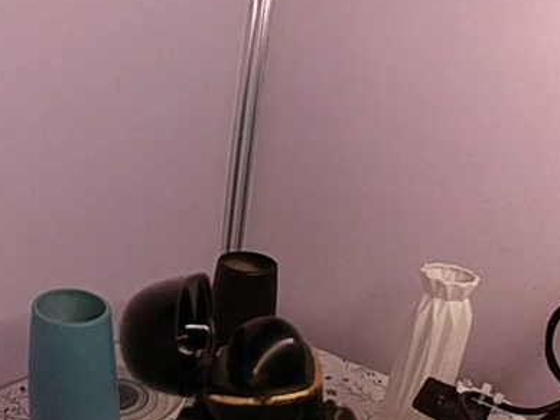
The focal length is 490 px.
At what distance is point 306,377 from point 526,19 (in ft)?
2.295

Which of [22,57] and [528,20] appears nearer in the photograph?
[22,57]

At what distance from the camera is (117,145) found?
0.656 meters

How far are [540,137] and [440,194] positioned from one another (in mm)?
174

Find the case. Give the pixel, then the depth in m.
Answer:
(264, 417), 0.077 m

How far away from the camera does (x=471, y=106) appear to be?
26.64 inches

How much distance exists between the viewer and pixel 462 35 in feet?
2.185

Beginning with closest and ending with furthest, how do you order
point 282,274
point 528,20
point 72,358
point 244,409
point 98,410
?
point 244,409 → point 72,358 → point 98,410 → point 528,20 → point 282,274

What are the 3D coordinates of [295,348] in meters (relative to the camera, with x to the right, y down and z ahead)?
(0.003, 0.025, 0.086)

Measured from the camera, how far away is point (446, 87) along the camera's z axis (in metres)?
0.693

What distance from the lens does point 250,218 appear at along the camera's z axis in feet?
3.032

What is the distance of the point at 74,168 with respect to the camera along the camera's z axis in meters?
0.602

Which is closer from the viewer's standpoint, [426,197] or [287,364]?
[287,364]

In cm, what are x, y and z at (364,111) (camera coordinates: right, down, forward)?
(13.6, -15.6, 77.1)

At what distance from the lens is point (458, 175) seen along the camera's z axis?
703mm

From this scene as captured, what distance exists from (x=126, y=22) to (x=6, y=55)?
0.611 feet

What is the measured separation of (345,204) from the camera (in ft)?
2.668

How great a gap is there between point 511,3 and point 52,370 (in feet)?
2.381
